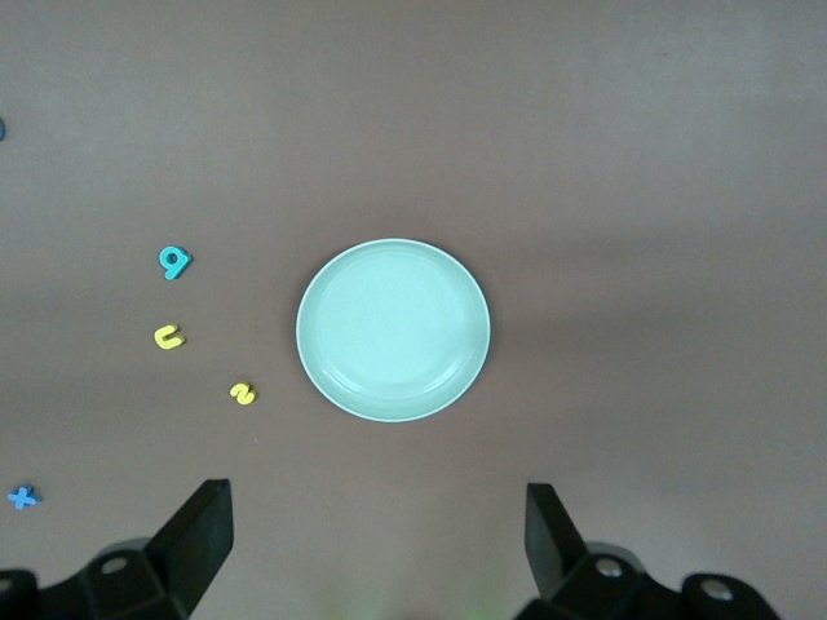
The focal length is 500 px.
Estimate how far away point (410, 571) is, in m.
0.63
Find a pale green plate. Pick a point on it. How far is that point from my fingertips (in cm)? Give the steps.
Where the fingertips would meet: at (383, 494), depth ≈ 16.4 cm
Pale green plate: at (393, 330), depth ≈ 53.5 cm
Forward = object depth − fingertip depth = 53.5 − 16.4 = 37.1 cm
Right of the fingertips ≈ -1.4 cm
Down from the fingertips ≈ -4.1 cm
Total distance = √(forward² + right² + down²) = √(37.1² + (-1.4)² + (-4.1)²) = 37.4 cm
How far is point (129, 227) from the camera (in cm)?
49.1
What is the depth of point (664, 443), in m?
0.60
